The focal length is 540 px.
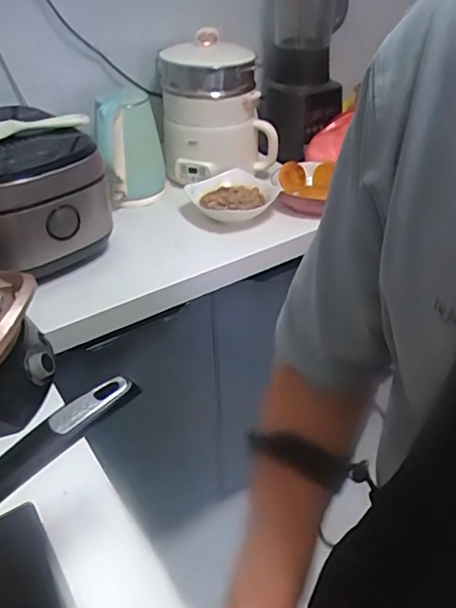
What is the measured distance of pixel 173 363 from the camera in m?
1.03

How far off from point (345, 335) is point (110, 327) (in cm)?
60.3

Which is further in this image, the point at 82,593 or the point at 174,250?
the point at 174,250

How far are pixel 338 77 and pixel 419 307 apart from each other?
1.25m

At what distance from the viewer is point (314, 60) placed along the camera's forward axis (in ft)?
4.27

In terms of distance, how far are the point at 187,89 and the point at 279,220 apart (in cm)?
31.5

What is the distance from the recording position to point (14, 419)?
2.245ft

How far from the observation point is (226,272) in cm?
99.7

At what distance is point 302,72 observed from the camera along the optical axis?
1.29 m

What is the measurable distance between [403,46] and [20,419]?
619mm

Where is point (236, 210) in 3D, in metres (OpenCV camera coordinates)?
(0.018, -0.185, 1.066)

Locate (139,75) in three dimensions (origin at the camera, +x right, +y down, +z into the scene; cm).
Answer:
(-18.4, -47.7, 111.7)

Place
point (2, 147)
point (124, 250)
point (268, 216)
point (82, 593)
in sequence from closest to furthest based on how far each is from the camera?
point (82, 593), point (2, 147), point (124, 250), point (268, 216)

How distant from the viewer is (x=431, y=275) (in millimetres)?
255

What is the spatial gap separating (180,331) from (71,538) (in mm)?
454

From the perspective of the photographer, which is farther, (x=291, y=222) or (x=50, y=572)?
(x=291, y=222)

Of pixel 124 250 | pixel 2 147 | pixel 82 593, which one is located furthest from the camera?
pixel 124 250

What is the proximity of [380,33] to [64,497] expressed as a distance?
137.0cm

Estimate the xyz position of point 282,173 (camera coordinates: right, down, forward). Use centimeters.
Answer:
(12.0, -28.5, 117.8)

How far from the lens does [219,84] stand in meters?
1.10

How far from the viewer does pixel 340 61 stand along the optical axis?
1.34 metres

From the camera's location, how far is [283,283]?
1098mm

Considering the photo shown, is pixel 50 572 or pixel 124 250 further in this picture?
pixel 124 250
